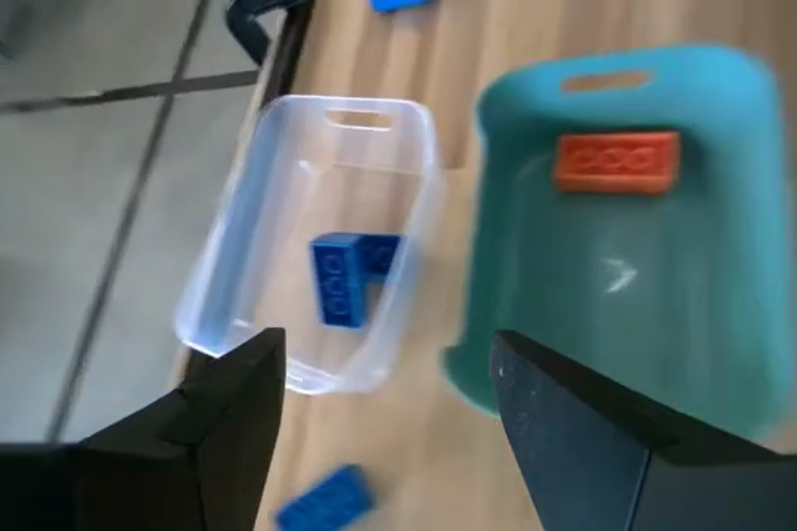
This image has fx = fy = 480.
> Suppose someone rolled the blue block located at column 326, row 494 directly at the orange-red block located at column 616, row 160. Would it head toward the right or left of the photo?
right
> When the wrist drifts left in the image from above the blue block located at column 326, row 494, is it going toward or away from the orange-red block located at column 616, row 160?
away from
> If y increases upward from the bottom of the image, is the y of the blue block located at column 326, row 494 minus the y of the orange-red block located at column 616, row 160 positive or negative?
negative
